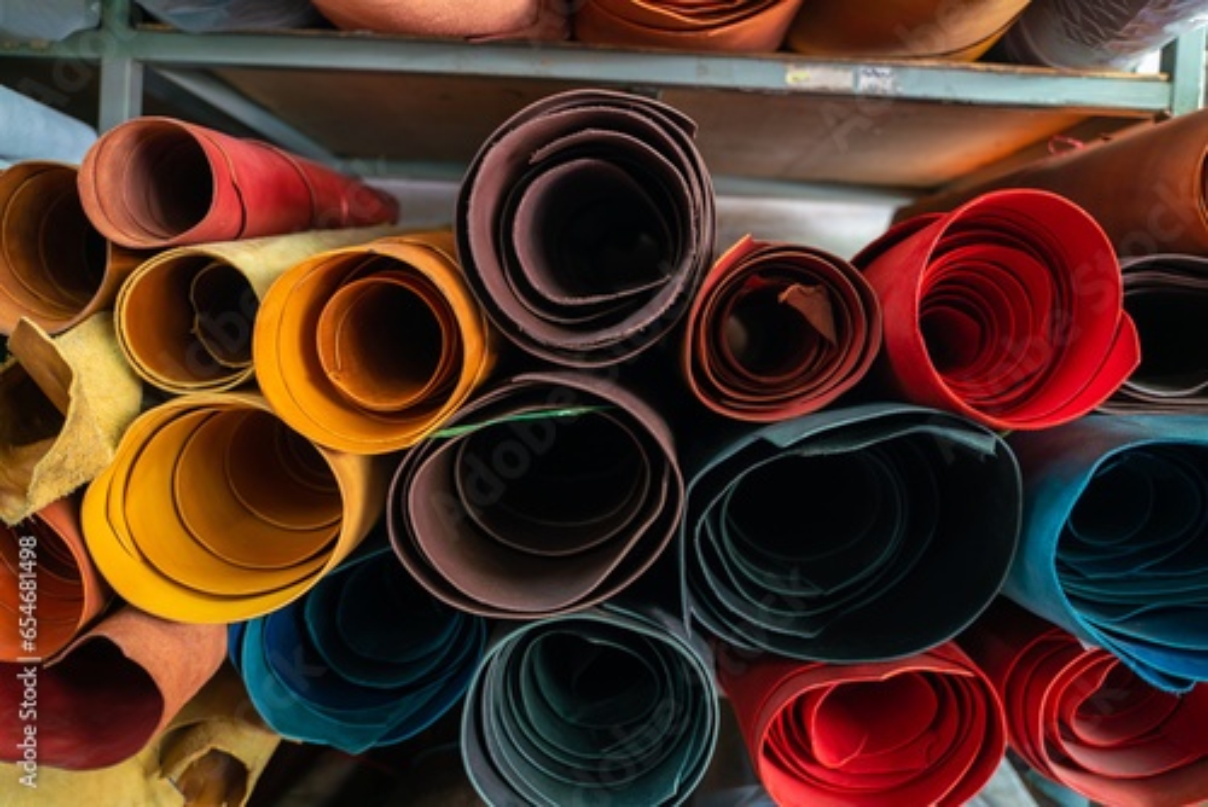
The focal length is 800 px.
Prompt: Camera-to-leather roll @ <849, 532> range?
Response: 406 mm

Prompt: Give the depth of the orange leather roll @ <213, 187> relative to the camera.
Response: 394 mm

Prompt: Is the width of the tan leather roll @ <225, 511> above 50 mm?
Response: yes

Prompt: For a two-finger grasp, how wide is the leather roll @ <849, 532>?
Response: 163 mm

